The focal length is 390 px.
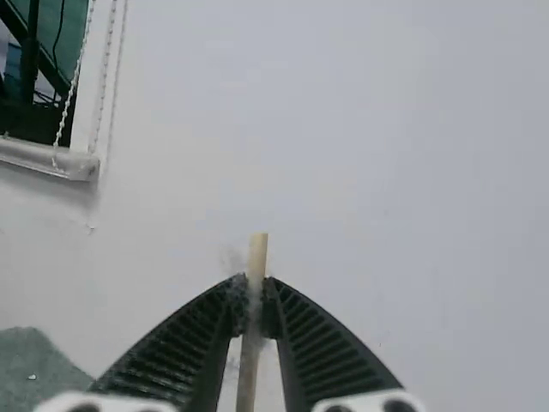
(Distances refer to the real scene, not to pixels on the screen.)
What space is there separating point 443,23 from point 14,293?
23.79 inches

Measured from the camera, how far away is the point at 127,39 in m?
0.428

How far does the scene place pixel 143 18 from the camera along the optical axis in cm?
41.7

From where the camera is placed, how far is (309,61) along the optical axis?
12.72 inches

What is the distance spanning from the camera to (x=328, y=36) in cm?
31.5

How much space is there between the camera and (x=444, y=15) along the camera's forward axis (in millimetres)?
274

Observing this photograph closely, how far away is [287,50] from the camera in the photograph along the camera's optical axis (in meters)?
0.333

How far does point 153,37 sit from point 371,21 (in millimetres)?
235

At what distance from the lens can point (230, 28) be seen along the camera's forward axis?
362 millimetres

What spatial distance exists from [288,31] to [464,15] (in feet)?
0.452

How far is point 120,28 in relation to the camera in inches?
17.55

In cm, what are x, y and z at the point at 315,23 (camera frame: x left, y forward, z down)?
(-2.7, 32.1, -15.2)

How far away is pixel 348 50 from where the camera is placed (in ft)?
1.006

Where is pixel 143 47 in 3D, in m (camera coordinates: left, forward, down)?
(0.148, 0.416, -0.171)

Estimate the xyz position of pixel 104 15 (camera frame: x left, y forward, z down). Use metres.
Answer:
(0.202, 0.439, -0.217)
